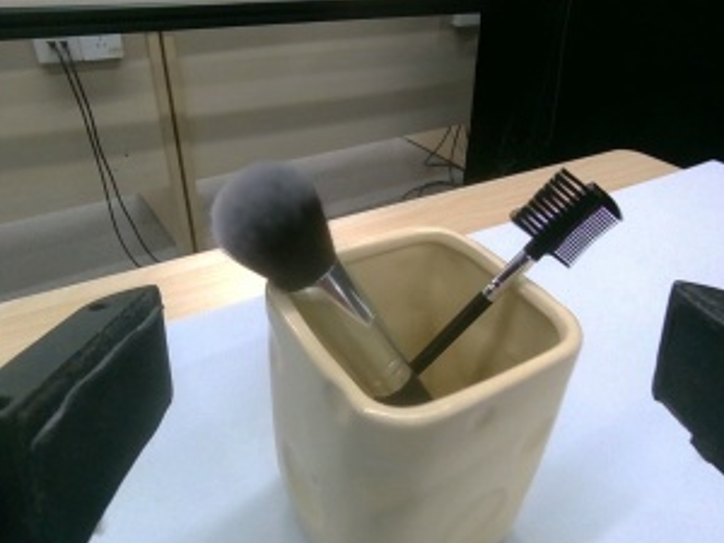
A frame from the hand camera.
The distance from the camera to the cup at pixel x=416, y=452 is 0.133 meters.
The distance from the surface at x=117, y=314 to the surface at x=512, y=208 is 0.457 meters.
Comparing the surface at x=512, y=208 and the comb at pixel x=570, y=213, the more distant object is the surface at x=512, y=208.
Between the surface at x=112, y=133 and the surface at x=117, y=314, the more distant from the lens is the surface at x=112, y=133.
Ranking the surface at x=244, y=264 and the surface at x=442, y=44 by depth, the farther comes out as the surface at x=442, y=44.
